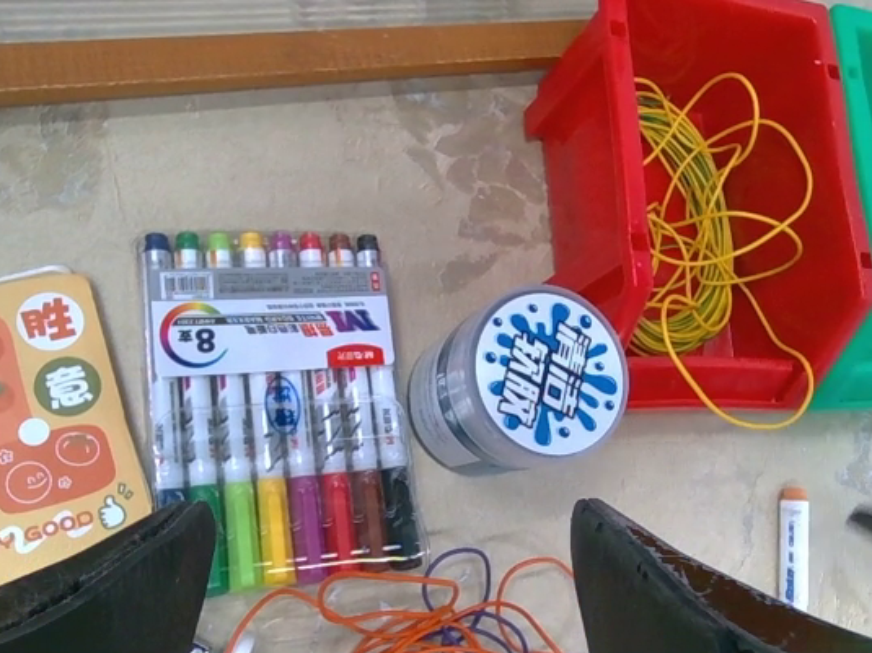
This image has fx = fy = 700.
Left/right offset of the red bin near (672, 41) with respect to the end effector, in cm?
About 12 cm right, I think.
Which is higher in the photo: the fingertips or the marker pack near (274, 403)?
The marker pack near (274, 403) is higher in the photo.
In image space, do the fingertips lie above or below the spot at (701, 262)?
In the photo, the fingertips are below the spot at (701, 262).
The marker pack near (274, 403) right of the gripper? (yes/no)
no
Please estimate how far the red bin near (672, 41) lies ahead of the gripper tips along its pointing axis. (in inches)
Approx. 10 in.
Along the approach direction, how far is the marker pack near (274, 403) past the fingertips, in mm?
I'd say 100 mm.
